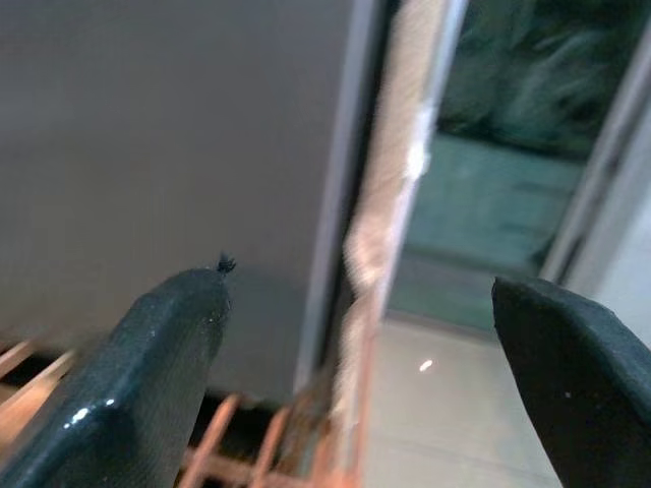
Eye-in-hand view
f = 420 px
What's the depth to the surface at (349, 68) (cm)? 23.7 cm
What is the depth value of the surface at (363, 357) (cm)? 31.6 cm
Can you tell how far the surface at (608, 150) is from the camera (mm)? 1230 mm
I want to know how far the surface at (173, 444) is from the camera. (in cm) 7.1 cm
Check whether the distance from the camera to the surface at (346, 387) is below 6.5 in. no
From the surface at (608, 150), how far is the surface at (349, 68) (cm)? 130.4 cm
